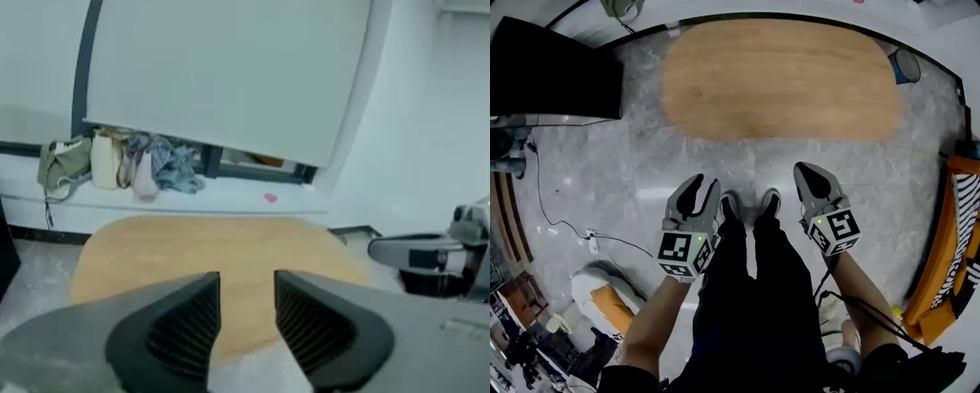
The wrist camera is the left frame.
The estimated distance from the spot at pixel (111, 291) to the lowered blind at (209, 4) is 49.9 inches.
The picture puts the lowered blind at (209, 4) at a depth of 28.8 inches.
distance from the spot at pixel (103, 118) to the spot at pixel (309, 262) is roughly 48.5 inches
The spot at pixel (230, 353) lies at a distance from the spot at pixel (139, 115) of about 43.7 inches.
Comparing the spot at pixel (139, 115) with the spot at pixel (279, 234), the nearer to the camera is the spot at pixel (279, 234).
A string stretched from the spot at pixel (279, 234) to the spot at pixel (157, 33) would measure 45.0 inches.
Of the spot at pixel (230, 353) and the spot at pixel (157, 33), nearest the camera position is the spot at pixel (230, 353).
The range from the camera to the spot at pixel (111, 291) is 15.1 inches.
